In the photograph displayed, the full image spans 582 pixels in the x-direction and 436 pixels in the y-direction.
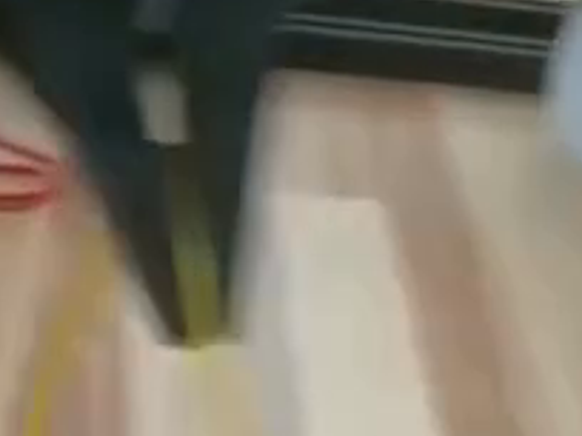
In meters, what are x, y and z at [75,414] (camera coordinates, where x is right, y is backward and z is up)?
(-0.064, -0.270, -0.059)

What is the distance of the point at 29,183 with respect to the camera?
0.359 metres

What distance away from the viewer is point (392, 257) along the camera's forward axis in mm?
356

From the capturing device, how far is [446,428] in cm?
28.9

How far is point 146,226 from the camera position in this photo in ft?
0.416

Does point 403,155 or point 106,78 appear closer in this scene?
point 106,78

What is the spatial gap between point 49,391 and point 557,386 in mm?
168

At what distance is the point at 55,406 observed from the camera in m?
0.271

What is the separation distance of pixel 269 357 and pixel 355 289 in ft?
0.167

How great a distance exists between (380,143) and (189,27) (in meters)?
0.297

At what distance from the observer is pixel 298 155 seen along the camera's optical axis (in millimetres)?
404

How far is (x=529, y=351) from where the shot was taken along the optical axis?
1.068 feet

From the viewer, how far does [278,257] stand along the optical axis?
34.6cm

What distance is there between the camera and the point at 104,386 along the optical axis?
281mm

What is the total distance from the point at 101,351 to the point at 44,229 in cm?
6.6

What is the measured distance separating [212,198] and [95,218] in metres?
0.227

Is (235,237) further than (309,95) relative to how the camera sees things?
No

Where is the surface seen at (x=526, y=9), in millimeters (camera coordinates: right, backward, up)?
(126, -521, 110)

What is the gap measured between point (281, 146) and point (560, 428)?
0.573 feet

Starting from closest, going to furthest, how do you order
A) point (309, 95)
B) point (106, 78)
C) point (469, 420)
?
point (106, 78)
point (469, 420)
point (309, 95)

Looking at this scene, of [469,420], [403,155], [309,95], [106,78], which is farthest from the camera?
[309,95]

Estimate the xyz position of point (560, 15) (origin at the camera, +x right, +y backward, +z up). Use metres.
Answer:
(0.144, -0.520, 0.107)
